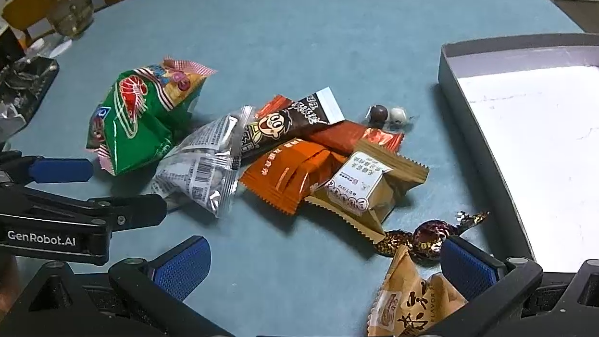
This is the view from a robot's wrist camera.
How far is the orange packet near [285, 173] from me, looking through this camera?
Around 0.235 metres.
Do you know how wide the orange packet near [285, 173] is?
About 0.054 metres across.
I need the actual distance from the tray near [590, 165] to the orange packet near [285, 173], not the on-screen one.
Close to 0.227 metres.
